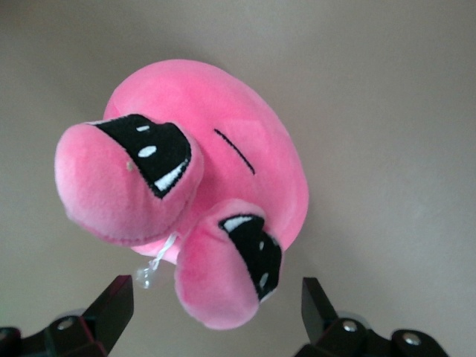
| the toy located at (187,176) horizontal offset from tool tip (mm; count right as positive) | -11 |
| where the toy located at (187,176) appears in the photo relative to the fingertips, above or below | above |
